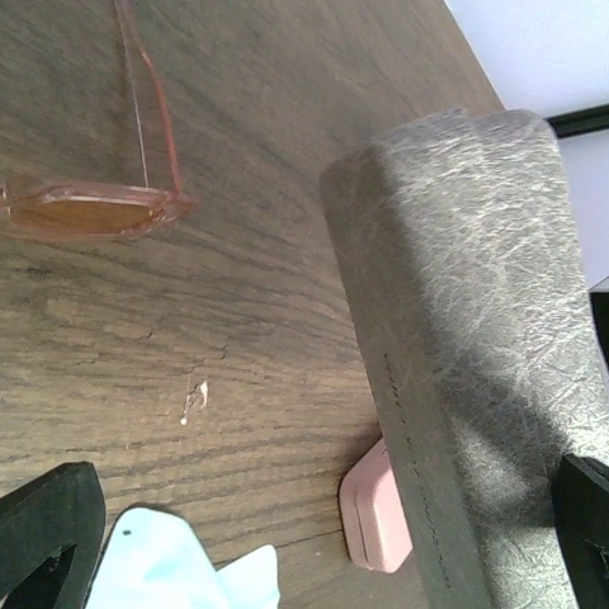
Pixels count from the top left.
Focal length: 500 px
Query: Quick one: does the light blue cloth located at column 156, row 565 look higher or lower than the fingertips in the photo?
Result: In the photo, the light blue cloth located at column 156, row 565 appears lower than the fingertips.
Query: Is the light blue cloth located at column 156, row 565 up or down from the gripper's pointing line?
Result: Shift down.
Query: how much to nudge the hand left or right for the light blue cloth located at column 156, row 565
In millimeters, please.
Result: Roughly 72 mm to the left.
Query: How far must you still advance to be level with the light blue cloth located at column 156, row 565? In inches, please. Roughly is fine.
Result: About 3 in, forward only.
